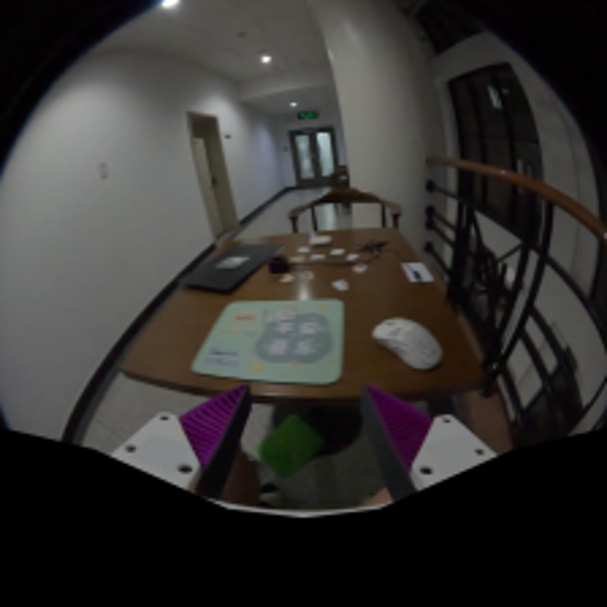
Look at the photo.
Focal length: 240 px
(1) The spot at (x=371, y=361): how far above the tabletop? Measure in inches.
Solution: About 0.0 inches
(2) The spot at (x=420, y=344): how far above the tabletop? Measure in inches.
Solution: About 1.1 inches
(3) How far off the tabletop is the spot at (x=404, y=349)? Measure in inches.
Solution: About 0.8 inches
